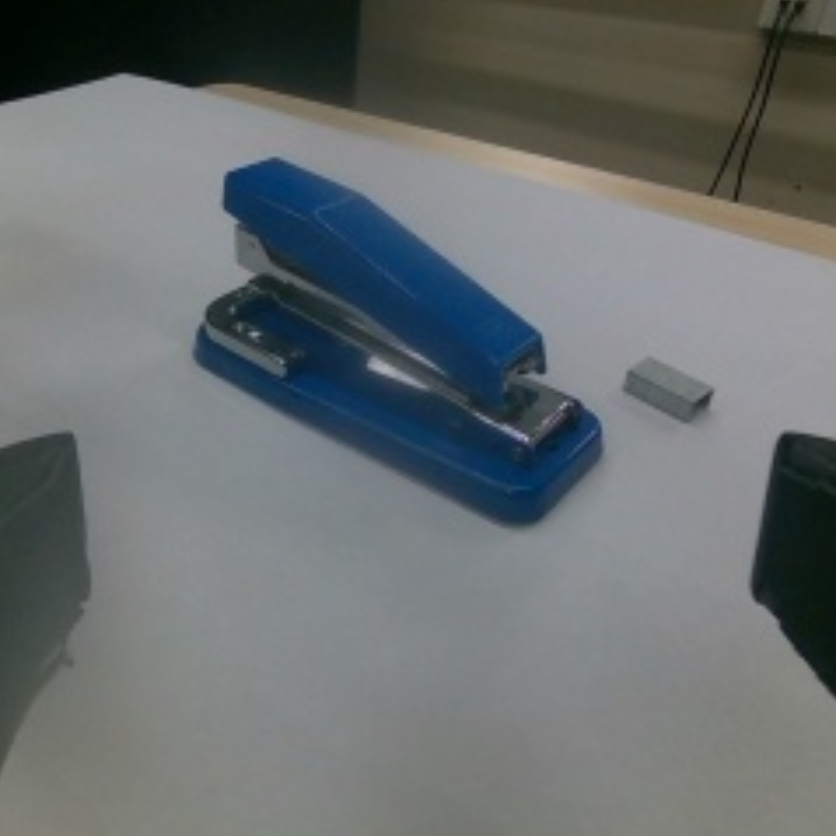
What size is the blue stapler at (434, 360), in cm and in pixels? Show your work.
Real size ≈ 12.9 cm
Opposite edges: (239, 258), (599, 447)
Size in pixels = √((599 - 239)² + (447 - 258)²) = 407 px
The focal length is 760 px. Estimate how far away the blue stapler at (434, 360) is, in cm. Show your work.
Distance from the camera = focal length × real size / size in pixels = 760 × 12.9 / 407 = 24.1 cm
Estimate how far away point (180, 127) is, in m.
0.47
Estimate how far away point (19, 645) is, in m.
0.07
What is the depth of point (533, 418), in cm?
20.3
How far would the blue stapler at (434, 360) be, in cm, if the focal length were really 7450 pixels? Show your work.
Distance from the camera = focal length × real size / size in pixels = 7450 × 12.9 / 407 = 236.1 cm
